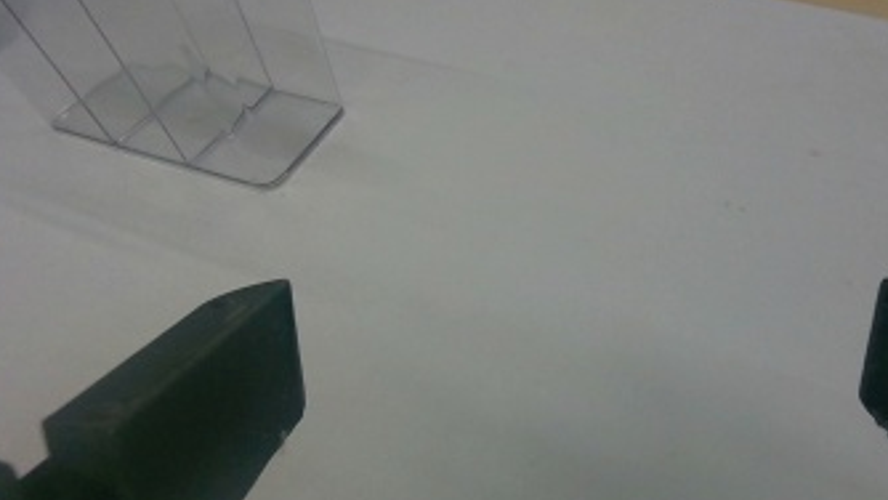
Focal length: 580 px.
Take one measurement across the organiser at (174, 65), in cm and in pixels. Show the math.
Physical size ~ 13.0 cm
Edges: (1, 66), (331, 66)
Apparent size = 331 - 1 = 330 px
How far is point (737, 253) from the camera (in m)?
0.215
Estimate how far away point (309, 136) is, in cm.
25.5
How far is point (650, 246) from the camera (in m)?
0.217
